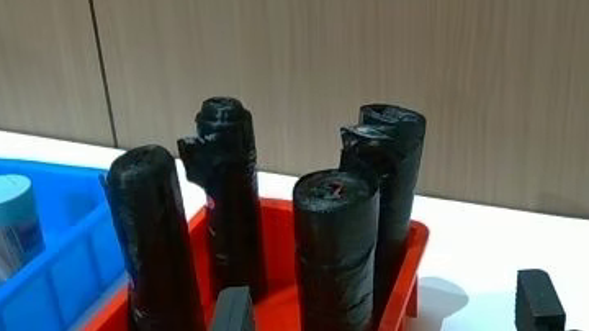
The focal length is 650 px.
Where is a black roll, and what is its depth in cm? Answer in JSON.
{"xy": [334, 202], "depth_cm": 32.6}
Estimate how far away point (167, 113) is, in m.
0.727
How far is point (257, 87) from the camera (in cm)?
67.9
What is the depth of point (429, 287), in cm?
52.2
